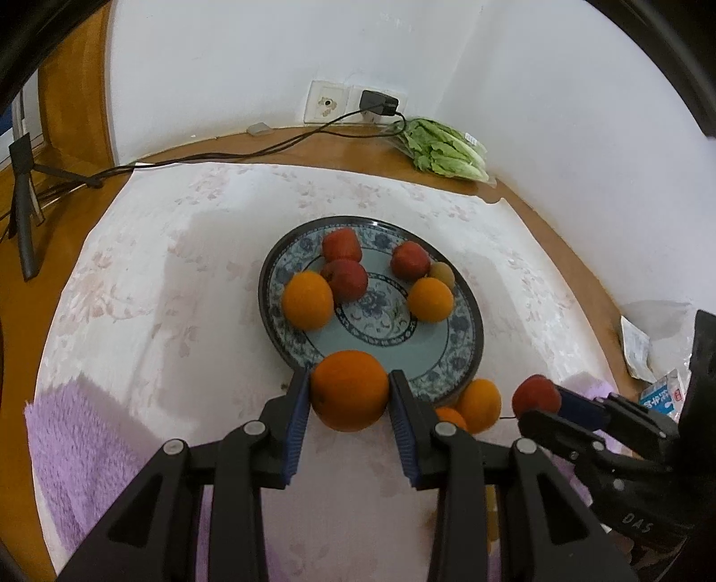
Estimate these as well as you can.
Prompt: Assuming the red fruit located at [347, 277] and the orange located at [349, 384] were identical in real size, which would cover fewer pixels, the orange located at [349, 384] or the red fruit located at [347, 277]? Format: JSON
Response: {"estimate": "the red fruit"}

Prompt: To make the red fruit located at [347, 277] as far from the camera as the orange located at [349, 384], which way would the red fruit located at [347, 277] need to move, toward the camera or away from the camera? Format: JSON
Response: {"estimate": "toward the camera"}

Prompt: Reading the image line by line, starting at the top like a page of text, which of the red fruit located at [347, 277] or the orange located at [349, 384] comes earlier? Format: JSON
Response: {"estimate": "the red fruit"}

